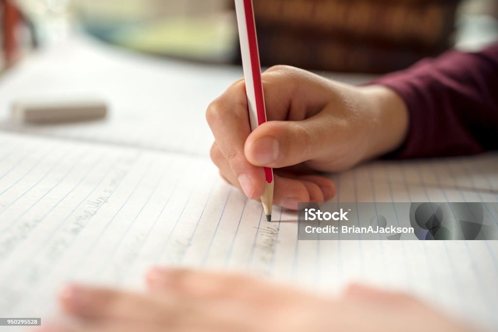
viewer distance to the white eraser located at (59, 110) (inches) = 15.1
